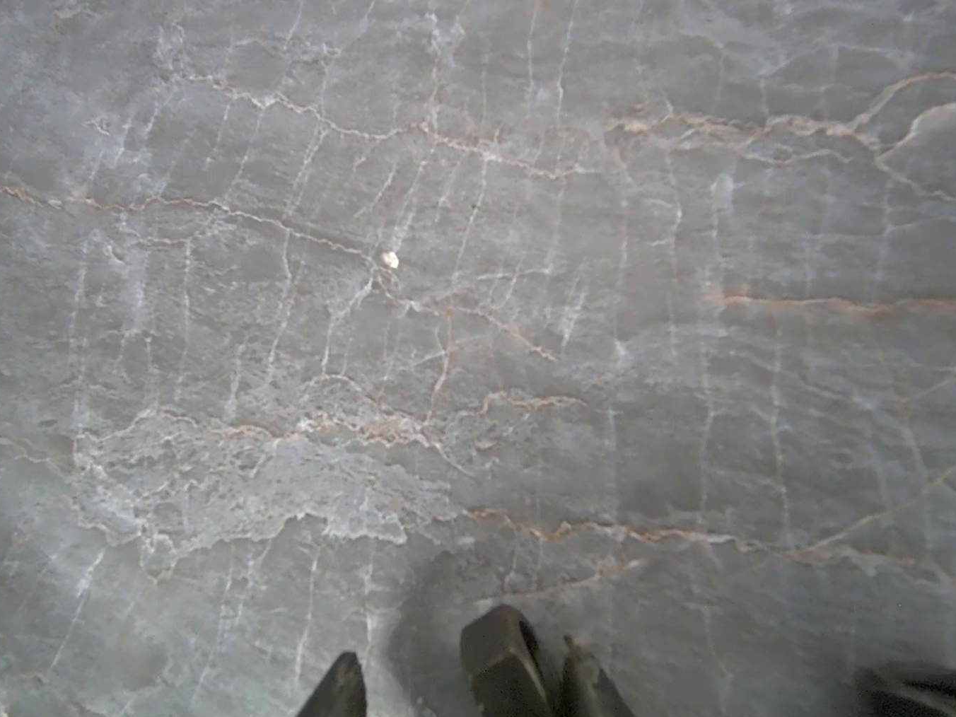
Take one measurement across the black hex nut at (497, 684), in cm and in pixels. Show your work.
Physical size: about 1.3 cm
Edges: (473, 695), (540, 666)
Size in pixels = sqrt((540 - 473)^2 + (695 - 666)^2) = 73 px
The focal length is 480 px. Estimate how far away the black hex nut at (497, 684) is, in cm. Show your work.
Depth = focal length * physical size / size in pixels = 480 * 1.3 / 73 = 8.5 cm
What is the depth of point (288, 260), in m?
0.13
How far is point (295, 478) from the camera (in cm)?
11.7
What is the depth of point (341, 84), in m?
0.13
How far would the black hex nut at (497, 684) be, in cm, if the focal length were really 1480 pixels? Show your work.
Depth = focal length * physical size / size in pixels = 1480 * 1.3 / 73 = 26.4 cm
